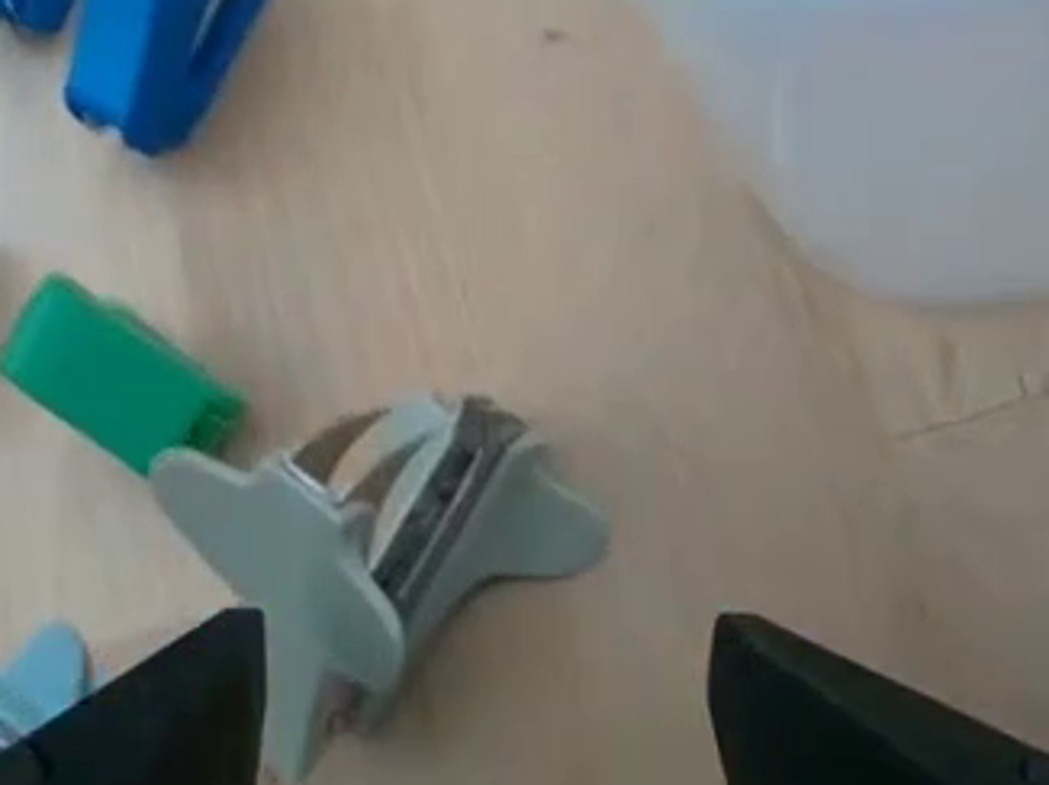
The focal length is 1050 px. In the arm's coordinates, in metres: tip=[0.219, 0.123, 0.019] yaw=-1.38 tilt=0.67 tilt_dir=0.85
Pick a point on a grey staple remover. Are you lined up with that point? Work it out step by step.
Grey staple remover: pixel (384, 545)
Where the gripper would land if it went straight down: (595, 662)
Offset right in the picture ≈ -0.024 m
Offset up in the picture ≈ 0.016 m
Picture right, in the arm's axes = (cos(yaw), sin(yaw)) = (cos(-1.38), sin(-1.38)) = (0.190, -0.982)
Picture up, in the arm's axes = (-sin(yaw), cos(yaw)) = (0.982, 0.190)
Move = offset right × picture right + offset up × picture up = -0.024 × (0.190, -0.982) + 0.016 × (0.982, 0.190) = (0.011, 0.027) m
Target = tip + move = (0.219, 0.123) + (0.011, 0.027) = (0.230, 0.150) m
Length of the move = √(0.011² + 0.027²) = 0.029 m
Lined up (within 0.02 m)? 0.029 ≥ 0.02, so no
